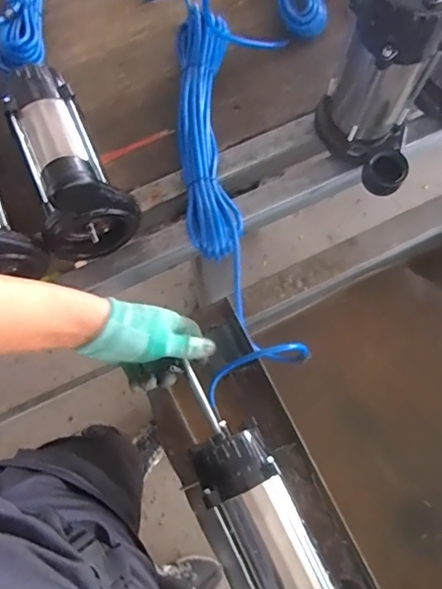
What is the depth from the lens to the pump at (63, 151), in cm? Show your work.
Edge pixels: (14, 70), (107, 255)
Physical size across the view ≈ 25.5 cm
Size in the image = sqrt((107 - 14)^2 + (255 - 70)^2) = 207 px
Focal length ≈ 470 px
Depth = focal length * physical size / size in the image = 470 * 25.5 / 207 = 57.9 cm
